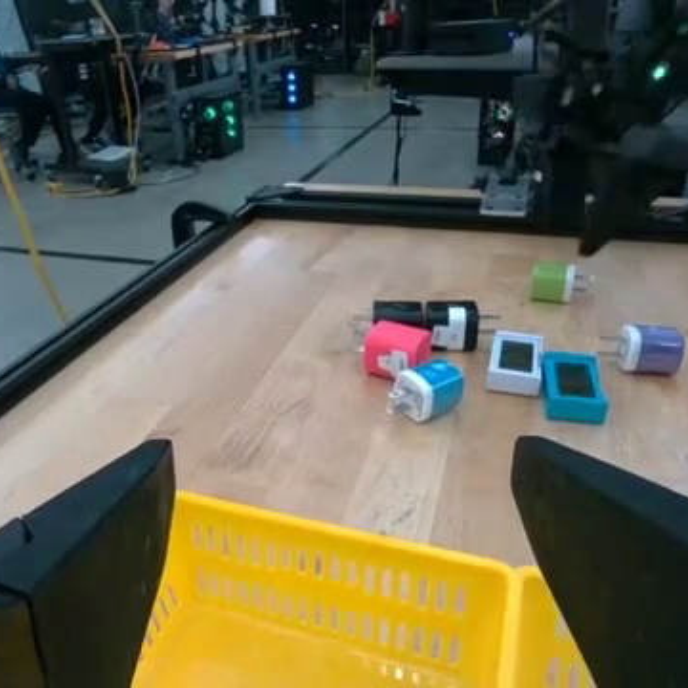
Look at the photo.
Is the blue block @ <578, 404> leftward or rightward of the gripper? Reply in plain English. -> Right!
Teleop check — nudging the hand 50 cm forward, would it still be short of the blue block @ <578, 404>? True or false? -> false
